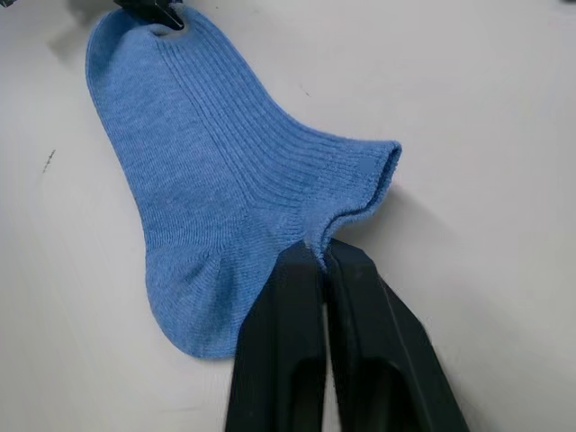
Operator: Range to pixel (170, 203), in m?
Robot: Approximately 0.134 m.
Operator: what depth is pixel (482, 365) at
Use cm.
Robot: Approximately 10.1 cm.
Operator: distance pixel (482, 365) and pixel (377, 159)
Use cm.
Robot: Approximately 6.8 cm.
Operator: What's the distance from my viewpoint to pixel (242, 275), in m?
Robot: Approximately 0.112 m.
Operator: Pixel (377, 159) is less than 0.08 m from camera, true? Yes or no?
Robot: No.
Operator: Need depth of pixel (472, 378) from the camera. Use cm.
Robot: Approximately 10.0 cm.
